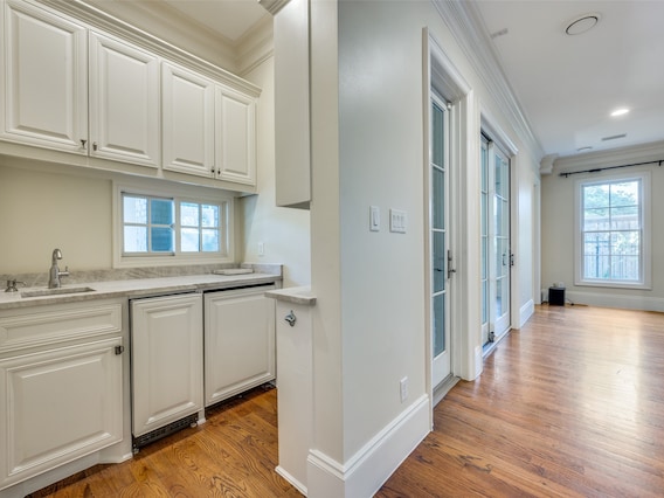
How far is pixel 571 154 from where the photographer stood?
5.99 meters

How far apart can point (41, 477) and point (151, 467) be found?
1.53 feet

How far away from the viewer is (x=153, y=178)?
2.11 meters

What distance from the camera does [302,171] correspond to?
1.37 meters

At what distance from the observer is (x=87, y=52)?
1.75 meters

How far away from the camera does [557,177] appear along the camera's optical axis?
6293 mm

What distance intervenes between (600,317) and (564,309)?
0.64m

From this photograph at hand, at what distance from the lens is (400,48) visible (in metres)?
1.62

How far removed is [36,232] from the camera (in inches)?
71.6

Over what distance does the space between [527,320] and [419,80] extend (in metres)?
4.21

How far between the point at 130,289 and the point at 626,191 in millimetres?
7490

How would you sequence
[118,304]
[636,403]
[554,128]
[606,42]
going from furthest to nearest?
[554,128]
[606,42]
[636,403]
[118,304]

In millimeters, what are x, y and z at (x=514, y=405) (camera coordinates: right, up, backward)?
(1239, -1063, -2203)

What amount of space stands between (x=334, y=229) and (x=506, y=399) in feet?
6.46

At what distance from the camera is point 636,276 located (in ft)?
18.5

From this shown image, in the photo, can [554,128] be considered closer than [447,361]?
No

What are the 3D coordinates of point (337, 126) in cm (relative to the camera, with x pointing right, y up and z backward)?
(2, 48, -124)

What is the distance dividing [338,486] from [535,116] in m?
4.74

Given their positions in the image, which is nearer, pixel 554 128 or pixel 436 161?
pixel 436 161

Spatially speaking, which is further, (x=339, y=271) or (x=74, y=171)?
(x=74, y=171)

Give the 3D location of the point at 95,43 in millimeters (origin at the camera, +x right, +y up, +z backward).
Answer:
(-1400, 1211, -1780)

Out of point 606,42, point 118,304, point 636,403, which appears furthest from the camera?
point 606,42

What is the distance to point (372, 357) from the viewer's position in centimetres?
142
